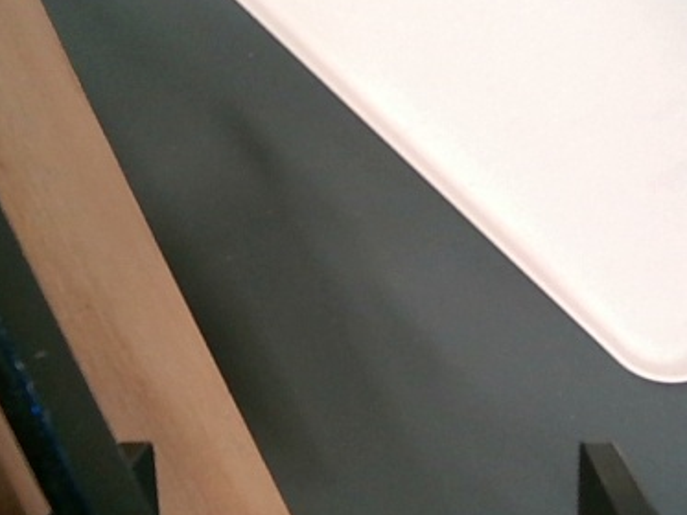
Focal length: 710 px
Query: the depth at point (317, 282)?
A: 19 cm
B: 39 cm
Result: B
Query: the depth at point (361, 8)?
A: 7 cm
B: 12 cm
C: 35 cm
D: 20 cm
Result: C
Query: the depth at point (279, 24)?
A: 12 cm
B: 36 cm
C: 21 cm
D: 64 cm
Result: B
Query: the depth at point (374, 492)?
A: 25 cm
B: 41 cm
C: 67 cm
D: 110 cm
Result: B
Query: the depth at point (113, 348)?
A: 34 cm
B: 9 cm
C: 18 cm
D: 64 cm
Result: C
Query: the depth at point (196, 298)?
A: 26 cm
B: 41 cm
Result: B
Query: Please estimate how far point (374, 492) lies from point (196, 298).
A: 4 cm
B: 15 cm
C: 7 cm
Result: B
